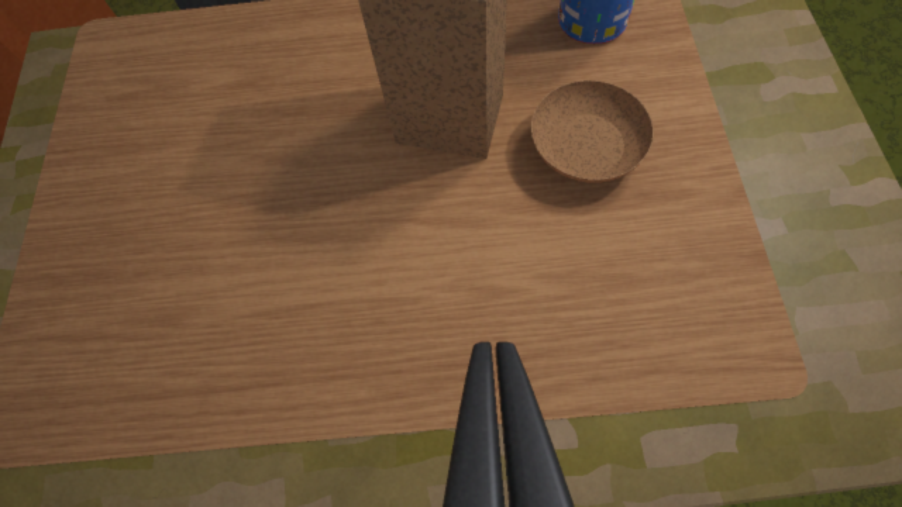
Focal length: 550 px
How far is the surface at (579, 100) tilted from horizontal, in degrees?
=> 45
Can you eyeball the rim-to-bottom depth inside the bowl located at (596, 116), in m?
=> 0.023
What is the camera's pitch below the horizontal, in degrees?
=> 66
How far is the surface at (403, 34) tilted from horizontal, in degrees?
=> 90
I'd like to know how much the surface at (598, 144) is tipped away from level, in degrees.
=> 0
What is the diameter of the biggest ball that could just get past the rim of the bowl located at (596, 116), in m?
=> 0.096
